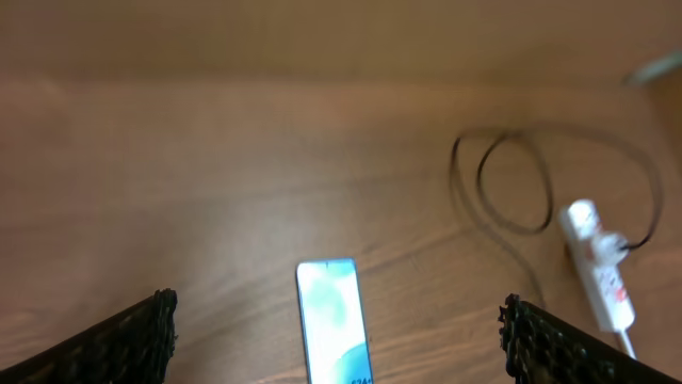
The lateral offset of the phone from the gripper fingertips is 0.3 inches to the left.
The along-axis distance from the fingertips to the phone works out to 8.6 inches.
